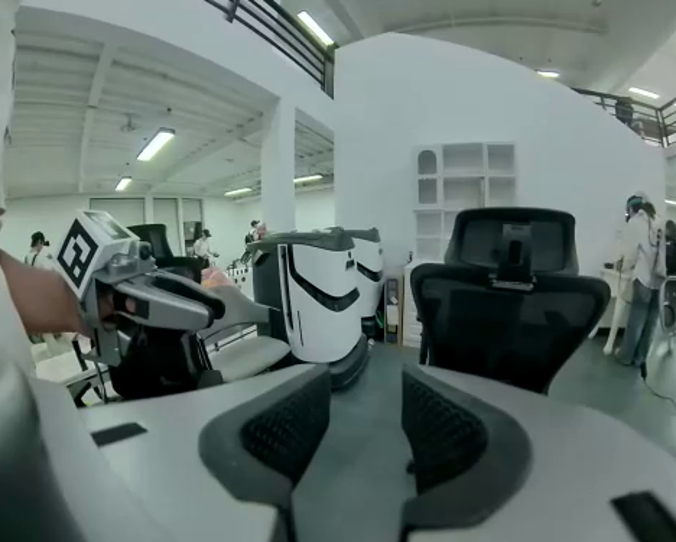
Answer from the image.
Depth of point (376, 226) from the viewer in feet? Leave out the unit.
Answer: 8.1
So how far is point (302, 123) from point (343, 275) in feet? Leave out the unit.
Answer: 6.7
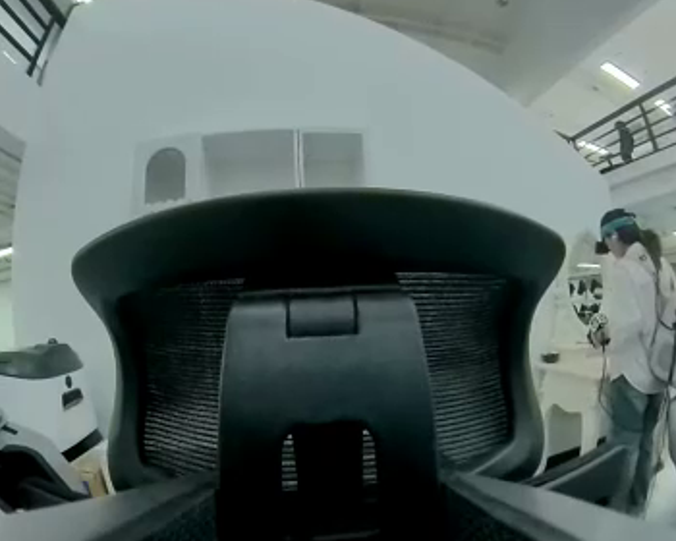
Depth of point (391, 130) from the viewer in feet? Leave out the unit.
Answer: 4.8
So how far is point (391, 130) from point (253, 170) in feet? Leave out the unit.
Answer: 2.4
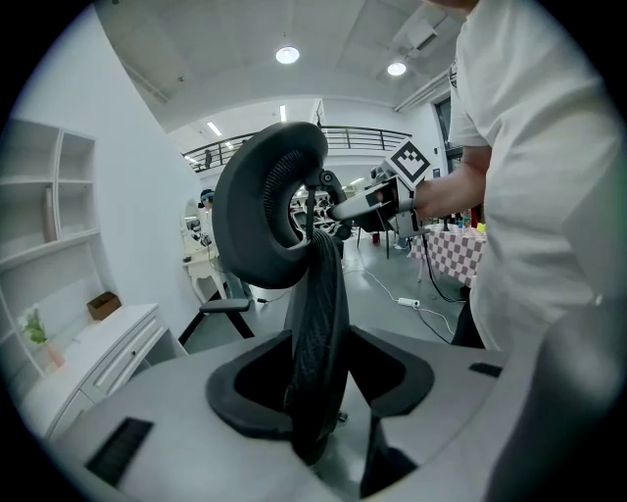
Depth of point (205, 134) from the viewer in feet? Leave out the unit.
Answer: 16.3
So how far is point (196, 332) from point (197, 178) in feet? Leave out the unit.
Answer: 8.0
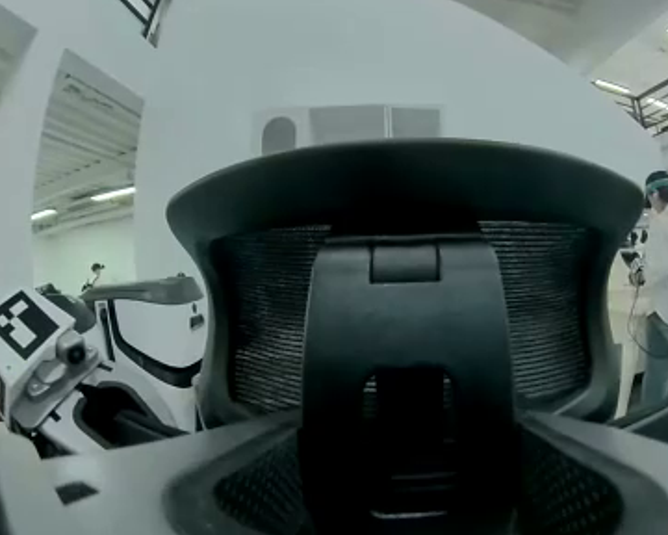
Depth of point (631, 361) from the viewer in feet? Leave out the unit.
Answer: 3.2
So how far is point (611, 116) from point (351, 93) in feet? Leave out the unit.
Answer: 6.5
